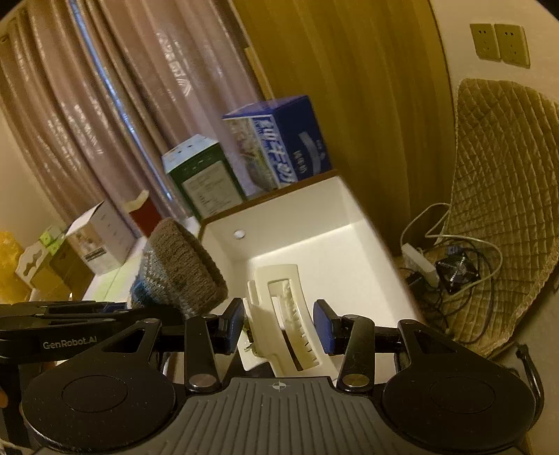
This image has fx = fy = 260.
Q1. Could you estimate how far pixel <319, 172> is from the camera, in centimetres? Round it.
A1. ~52 centimetres

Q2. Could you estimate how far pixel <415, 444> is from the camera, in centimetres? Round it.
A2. ~3 centimetres

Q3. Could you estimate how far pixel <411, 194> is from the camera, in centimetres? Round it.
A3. ~75 centimetres

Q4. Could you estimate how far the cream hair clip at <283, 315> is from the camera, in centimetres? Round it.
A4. ~14 centimetres

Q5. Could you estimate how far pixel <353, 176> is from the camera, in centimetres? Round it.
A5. ~70 centimetres

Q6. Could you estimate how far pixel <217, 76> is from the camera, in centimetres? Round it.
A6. ~117 centimetres

